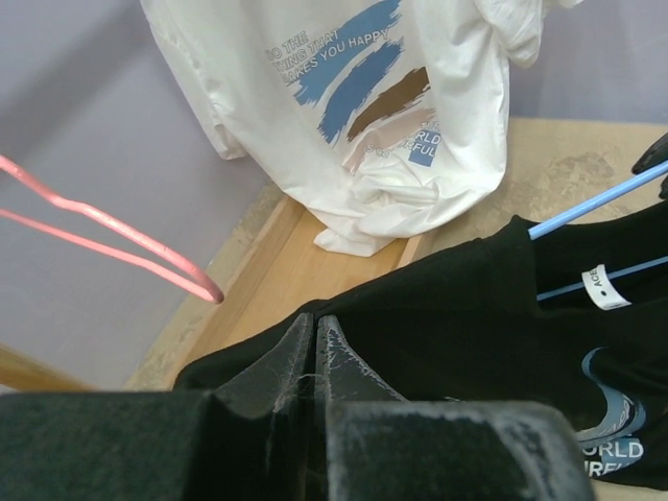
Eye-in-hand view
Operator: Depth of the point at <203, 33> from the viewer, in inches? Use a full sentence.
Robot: The depth of the point at <203, 33> is 19.1 in.
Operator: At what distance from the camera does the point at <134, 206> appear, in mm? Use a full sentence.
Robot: The point at <134, 206> has a depth from the camera of 543 mm.
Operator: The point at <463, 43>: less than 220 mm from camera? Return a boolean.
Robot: false
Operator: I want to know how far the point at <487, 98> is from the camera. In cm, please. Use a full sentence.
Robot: In camera coordinates, the point at <487, 98> has a depth of 48.2 cm.
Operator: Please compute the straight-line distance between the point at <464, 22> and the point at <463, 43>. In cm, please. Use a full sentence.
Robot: A straight line from the point at <464, 22> to the point at <463, 43> would be 2.4 cm long.
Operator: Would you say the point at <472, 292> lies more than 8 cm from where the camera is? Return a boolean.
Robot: true
